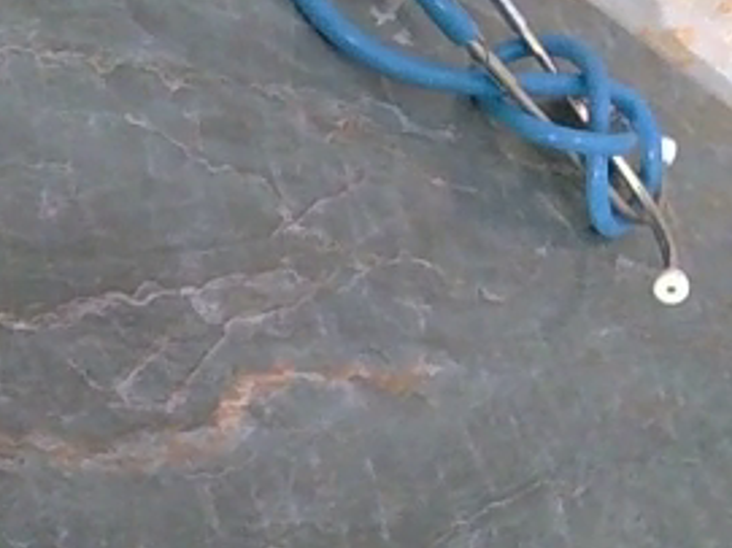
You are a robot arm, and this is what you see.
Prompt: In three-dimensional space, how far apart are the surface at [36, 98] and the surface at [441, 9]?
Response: Roughly 15.5 centimetres in a straight line.

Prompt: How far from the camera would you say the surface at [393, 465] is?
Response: 29.9 centimetres, roughly.

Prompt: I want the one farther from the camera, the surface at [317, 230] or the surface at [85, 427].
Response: That's the surface at [317, 230].

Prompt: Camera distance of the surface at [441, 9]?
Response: Somewhere near 36.5 centimetres.

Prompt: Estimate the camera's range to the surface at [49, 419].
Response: The surface at [49, 419] sits about 22.9 centimetres away.

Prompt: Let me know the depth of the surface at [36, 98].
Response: I'd say 26.3 centimetres.

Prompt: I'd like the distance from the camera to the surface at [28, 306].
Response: 23.7 centimetres.

